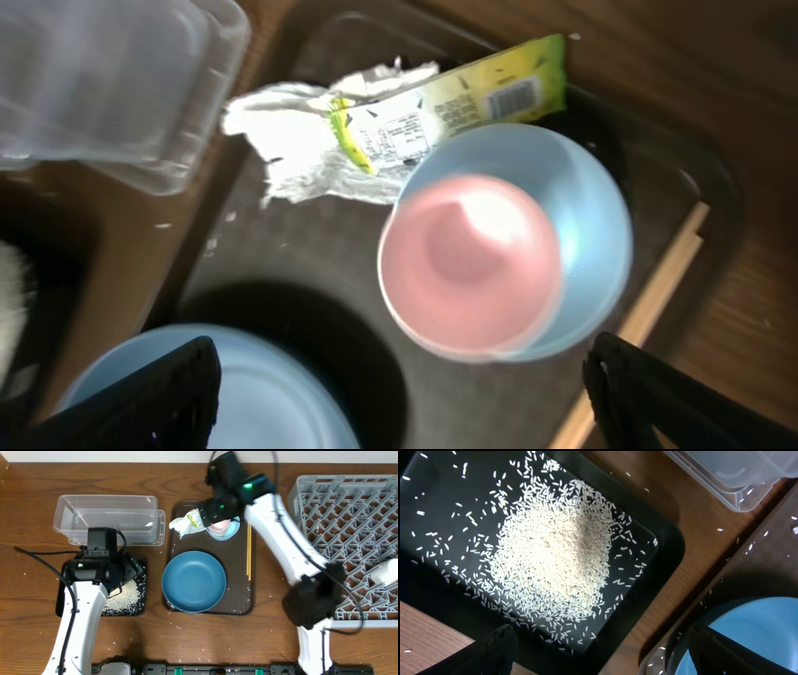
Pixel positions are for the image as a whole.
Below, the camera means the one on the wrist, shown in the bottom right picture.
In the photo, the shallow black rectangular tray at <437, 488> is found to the left of the gripper.
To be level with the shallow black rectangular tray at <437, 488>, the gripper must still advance 134 mm.
